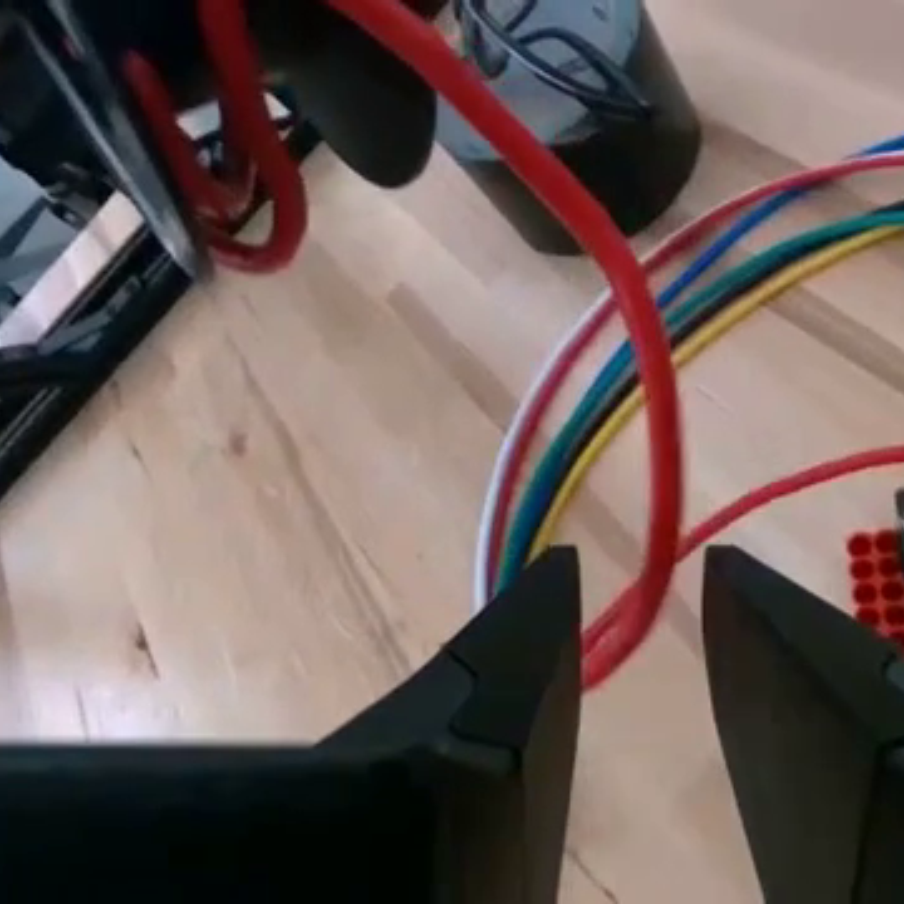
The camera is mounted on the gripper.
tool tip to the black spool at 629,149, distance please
About 265 mm.

